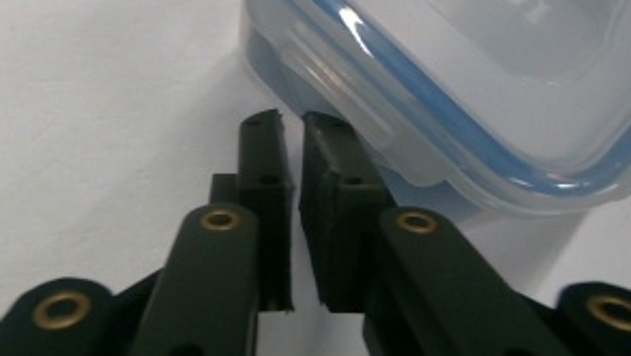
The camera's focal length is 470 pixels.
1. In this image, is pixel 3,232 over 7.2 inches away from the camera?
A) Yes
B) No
B
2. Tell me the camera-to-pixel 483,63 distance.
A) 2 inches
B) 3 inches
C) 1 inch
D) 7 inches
B
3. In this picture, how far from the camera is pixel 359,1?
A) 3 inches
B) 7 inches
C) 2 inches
A
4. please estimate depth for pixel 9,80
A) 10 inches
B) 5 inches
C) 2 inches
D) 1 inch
B
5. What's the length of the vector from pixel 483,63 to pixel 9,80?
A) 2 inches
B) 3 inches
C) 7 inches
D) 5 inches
D
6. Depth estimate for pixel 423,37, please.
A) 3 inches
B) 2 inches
A
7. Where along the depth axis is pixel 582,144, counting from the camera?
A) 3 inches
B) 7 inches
A
